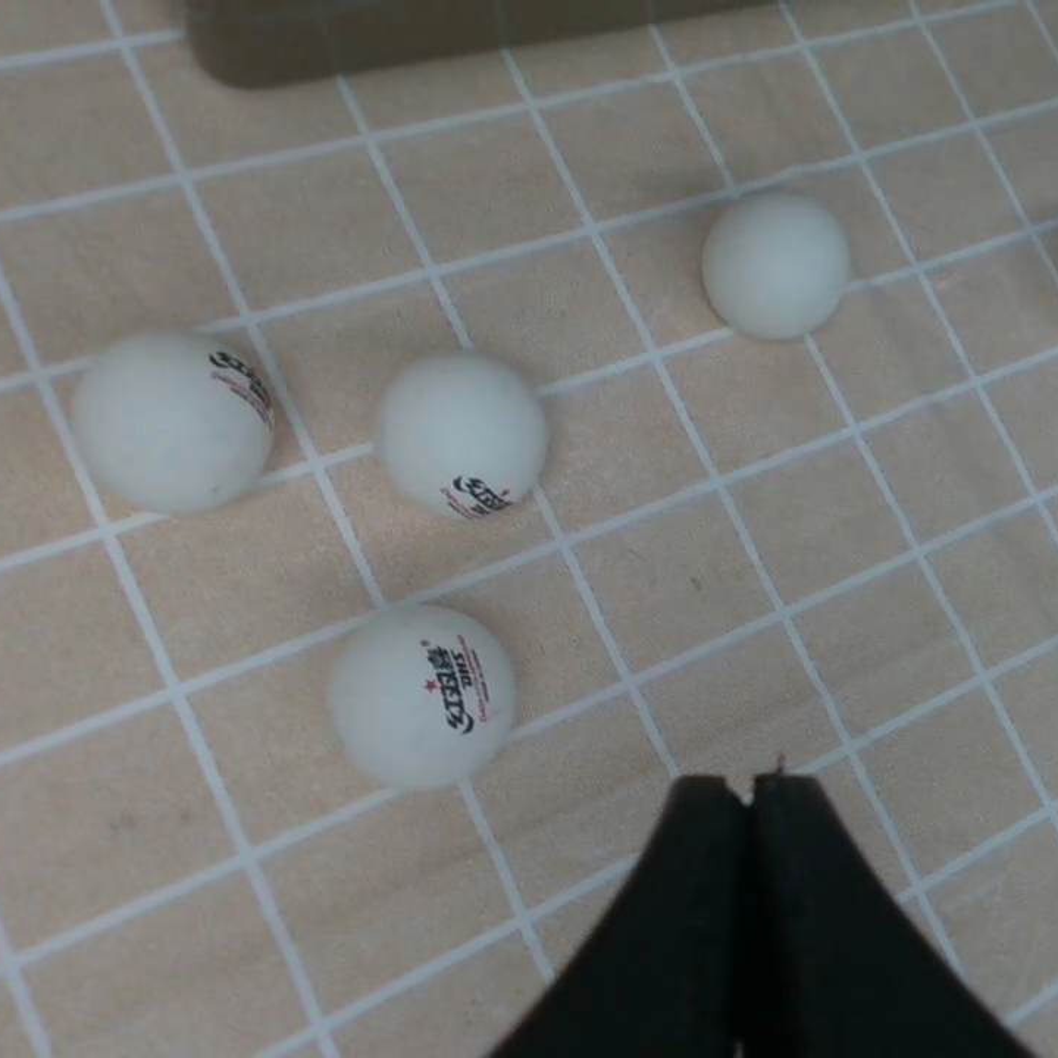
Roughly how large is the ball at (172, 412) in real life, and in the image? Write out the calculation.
Actual span ≈ 3.9 cm
Endpoints: (172, 331), (172, 513)
Span in pixels = 513 − 331 = 182 px
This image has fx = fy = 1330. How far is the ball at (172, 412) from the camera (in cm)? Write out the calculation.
Depth = focal length × actual span ÷ span in pixels = 1330 × 3.9 ÷ 182 = 28.5 cm
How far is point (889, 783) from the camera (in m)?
0.354
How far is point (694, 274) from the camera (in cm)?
37.9
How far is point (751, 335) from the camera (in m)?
0.379
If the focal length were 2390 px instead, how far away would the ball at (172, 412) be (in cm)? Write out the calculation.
Depth = focal length × actual span ÷ span in pixels = 2390 × 3.9 ÷ 182 = 51.2 cm
